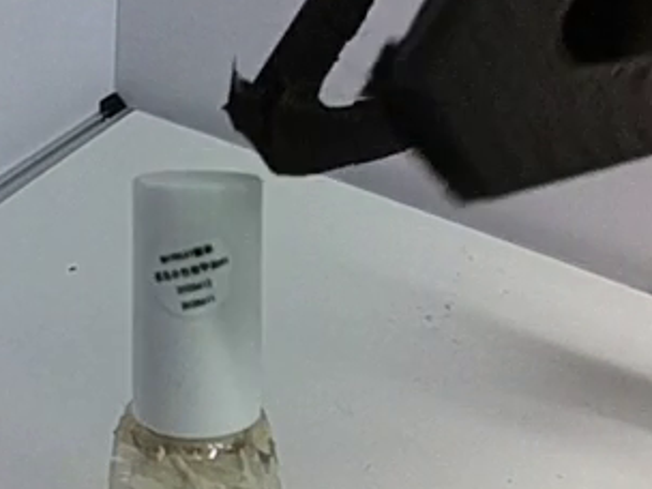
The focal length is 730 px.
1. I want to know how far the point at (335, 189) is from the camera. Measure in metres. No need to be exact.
0.77 m
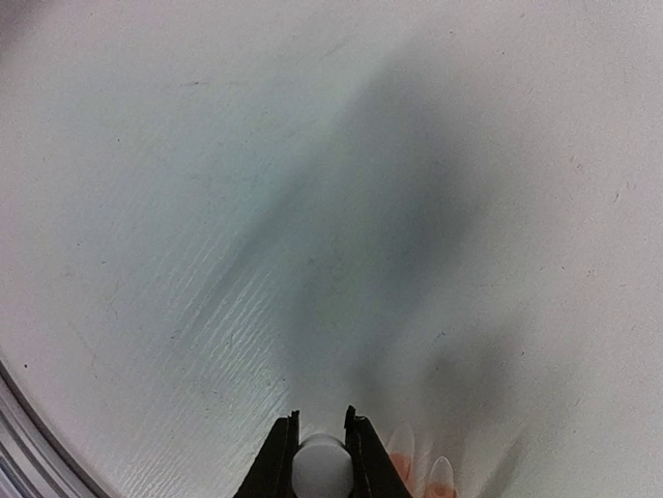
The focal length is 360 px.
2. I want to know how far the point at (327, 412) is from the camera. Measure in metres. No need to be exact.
0.13 m
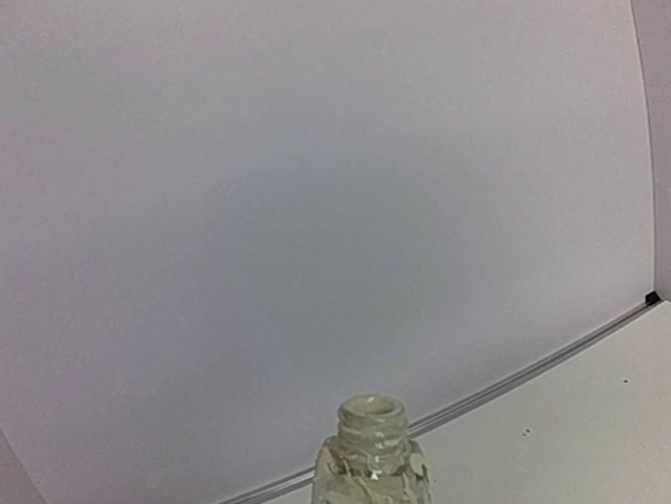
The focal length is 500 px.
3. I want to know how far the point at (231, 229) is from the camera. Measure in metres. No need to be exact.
0.59 m
